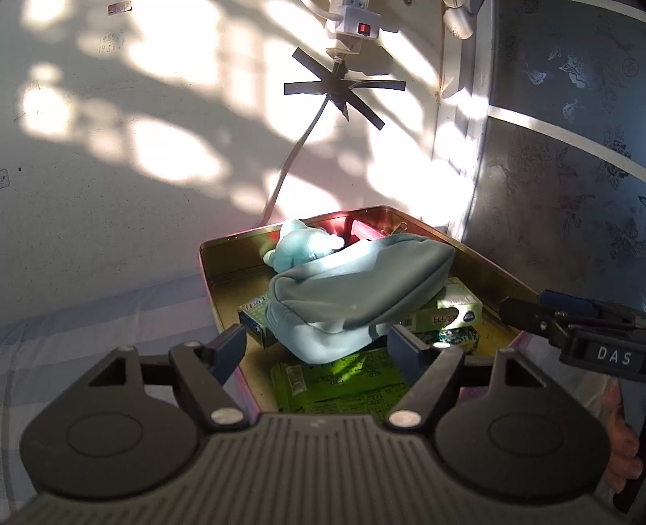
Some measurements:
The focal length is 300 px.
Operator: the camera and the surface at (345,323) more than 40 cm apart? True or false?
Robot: False
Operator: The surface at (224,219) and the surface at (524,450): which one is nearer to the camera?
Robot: surface at (524,450)
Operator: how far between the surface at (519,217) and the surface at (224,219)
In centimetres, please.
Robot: 53.7
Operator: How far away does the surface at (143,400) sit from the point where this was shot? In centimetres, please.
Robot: 6.1
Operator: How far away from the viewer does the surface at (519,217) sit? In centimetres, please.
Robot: 49.0
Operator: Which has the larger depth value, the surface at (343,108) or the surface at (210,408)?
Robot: surface at (343,108)
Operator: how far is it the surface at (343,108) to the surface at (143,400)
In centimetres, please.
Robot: 46.3
